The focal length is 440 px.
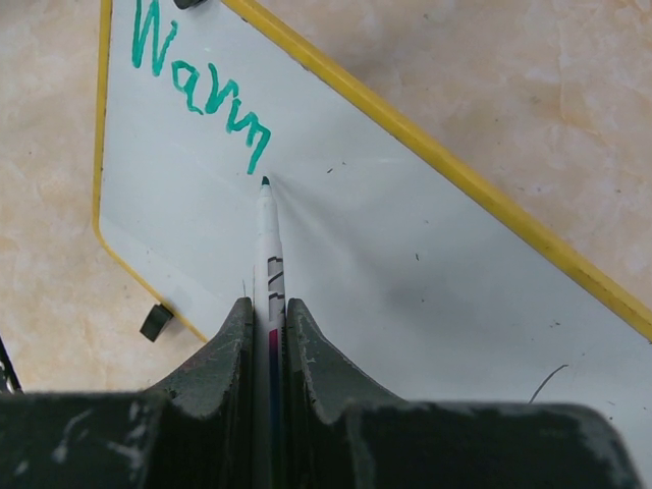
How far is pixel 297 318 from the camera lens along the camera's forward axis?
11.5 centimetres

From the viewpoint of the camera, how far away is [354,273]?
0.628 feet

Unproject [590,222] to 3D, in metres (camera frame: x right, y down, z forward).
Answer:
(0.186, -0.015, 0.326)

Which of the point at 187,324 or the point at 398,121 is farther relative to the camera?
the point at 187,324

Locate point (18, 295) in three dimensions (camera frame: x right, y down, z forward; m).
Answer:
(-0.236, 0.040, 0.316)

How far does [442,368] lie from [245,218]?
0.366 ft

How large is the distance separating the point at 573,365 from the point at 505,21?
0.895ft

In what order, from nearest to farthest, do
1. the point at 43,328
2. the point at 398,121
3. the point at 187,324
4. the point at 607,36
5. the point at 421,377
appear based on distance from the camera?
1. the point at 398,121
2. the point at 421,377
3. the point at 187,324
4. the point at 43,328
5. the point at 607,36

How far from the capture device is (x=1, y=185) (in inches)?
12.70

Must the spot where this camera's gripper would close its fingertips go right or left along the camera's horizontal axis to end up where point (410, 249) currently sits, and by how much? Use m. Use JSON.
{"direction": "right", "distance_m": 0.049}

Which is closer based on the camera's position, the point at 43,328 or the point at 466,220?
the point at 466,220

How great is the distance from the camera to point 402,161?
0.150 meters

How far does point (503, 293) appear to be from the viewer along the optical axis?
0.536 ft

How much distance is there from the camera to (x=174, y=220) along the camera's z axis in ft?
0.762

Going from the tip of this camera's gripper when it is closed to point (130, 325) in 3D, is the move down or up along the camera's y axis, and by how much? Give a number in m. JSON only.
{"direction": "down", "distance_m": 0.039}

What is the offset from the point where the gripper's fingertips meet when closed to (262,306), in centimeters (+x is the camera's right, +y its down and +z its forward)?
(-0.1, -0.4, -2.2)

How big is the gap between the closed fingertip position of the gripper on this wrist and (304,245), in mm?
53

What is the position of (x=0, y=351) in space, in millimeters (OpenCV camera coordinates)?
(-250, 82, 313)

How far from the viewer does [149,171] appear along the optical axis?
221 mm

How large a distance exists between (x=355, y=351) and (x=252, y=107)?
0.126 metres

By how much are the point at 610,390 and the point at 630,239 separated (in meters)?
0.201

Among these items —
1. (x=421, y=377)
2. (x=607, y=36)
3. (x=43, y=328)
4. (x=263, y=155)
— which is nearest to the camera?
(x=263, y=155)

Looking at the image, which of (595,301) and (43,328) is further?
(43,328)

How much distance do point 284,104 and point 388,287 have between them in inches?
3.32

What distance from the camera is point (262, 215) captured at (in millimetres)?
157

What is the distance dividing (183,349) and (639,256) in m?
0.330

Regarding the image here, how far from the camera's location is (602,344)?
0.518 ft
